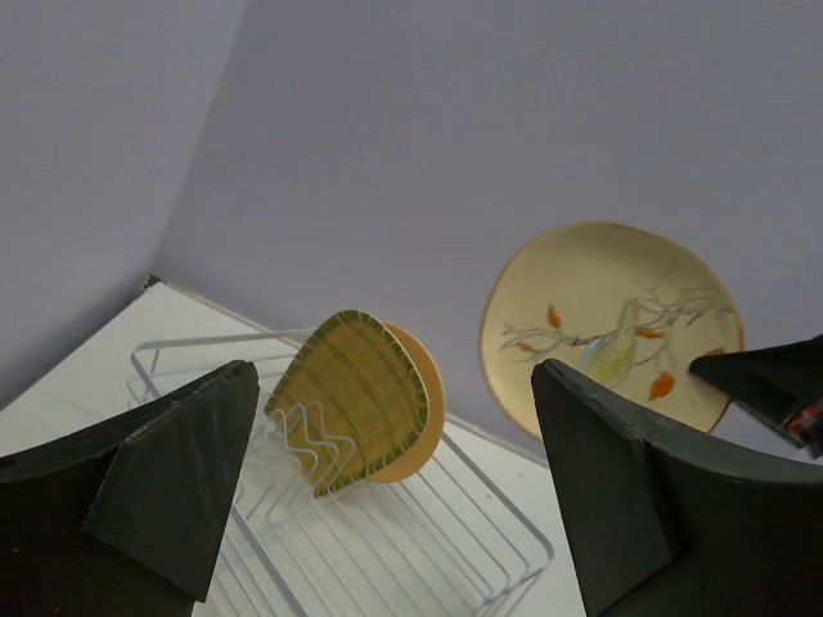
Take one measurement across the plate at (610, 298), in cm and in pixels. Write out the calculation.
Real size ≈ 19.8 cm
Edges: (482, 333), (741, 323)
Apparent size = √((741 - 482)² + (333 - 323)²) = 259 px
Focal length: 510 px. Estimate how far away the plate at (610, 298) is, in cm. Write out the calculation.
Distance = focal length · real size / apparent size = 510 · 19.8 / 259 = 39.0 cm
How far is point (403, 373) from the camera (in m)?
0.518
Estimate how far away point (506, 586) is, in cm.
62.5
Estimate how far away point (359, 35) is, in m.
0.637
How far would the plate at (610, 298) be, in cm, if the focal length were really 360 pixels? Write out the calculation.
Distance = focal length · real size / apparent size = 360 · 19.8 / 259 = 27.5 cm
